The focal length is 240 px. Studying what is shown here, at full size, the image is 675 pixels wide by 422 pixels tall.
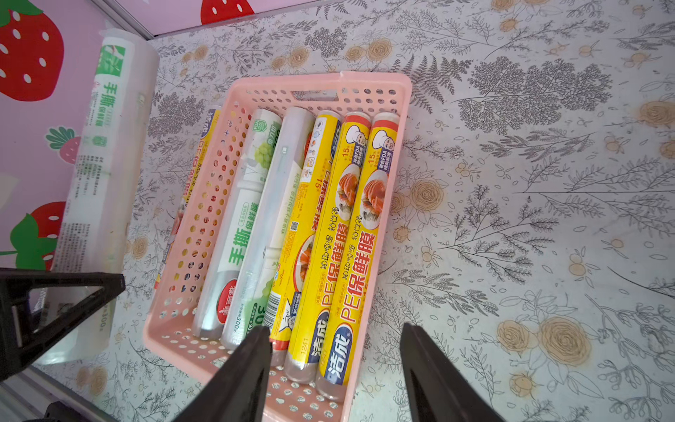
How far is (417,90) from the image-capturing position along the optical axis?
34.3 centimetres

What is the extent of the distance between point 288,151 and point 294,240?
11.8cm

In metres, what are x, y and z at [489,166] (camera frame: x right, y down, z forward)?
(0.189, -0.046, 0.287)

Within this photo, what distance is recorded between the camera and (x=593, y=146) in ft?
0.850

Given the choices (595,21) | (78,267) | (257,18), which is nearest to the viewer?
(78,267)

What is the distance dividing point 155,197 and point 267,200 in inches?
11.30

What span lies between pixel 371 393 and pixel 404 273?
0.421ft

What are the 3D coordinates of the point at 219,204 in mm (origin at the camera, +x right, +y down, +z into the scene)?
(-169, -5, 353)

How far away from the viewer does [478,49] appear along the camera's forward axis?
0.330 metres

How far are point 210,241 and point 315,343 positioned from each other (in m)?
0.204

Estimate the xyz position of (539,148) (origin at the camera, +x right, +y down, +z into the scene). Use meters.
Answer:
(0.240, -0.063, 0.275)

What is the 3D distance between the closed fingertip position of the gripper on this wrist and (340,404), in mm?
198

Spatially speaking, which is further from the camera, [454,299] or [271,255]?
[271,255]

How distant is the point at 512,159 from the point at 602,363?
200 mm

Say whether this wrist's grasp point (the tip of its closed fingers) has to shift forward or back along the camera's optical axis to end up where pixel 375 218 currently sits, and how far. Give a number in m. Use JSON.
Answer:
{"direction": "forward", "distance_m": 0.179}

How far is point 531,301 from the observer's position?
241mm

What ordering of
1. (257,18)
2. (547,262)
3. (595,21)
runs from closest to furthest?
(547,262), (595,21), (257,18)

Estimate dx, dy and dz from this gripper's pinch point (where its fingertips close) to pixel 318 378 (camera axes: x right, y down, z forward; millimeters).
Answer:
(-16, 119, 157)

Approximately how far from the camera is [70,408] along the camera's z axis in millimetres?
387

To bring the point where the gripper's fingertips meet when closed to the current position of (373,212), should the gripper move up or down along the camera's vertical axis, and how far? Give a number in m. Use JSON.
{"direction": "up", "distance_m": 0.045}

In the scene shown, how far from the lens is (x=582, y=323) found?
225 millimetres

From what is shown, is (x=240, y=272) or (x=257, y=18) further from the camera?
(x=257, y=18)

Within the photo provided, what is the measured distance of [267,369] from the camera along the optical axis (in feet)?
0.285

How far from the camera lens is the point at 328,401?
0.241 m

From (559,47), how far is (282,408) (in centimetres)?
49.8

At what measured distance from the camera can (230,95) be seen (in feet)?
1.128

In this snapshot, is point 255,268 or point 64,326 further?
point 255,268
